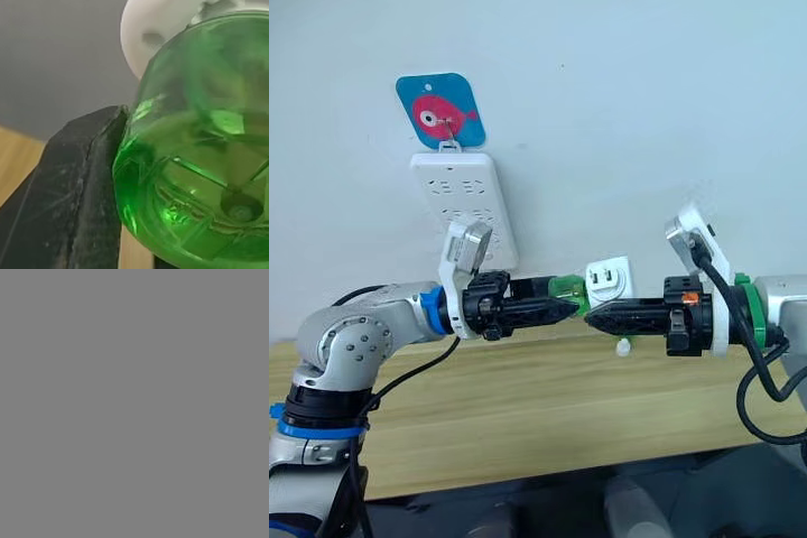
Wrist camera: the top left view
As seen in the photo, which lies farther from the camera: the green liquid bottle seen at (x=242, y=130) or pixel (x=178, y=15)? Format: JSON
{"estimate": "pixel (x=178, y=15)"}

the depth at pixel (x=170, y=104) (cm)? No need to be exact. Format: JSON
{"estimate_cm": 8}

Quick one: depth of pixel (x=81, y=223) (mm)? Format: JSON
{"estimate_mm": 67}

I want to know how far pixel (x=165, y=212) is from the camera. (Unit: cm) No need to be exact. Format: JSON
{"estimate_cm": 9}

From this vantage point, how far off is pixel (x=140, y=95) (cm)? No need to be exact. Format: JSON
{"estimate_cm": 9}

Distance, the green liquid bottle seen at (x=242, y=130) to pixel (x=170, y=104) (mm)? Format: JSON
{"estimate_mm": 12}

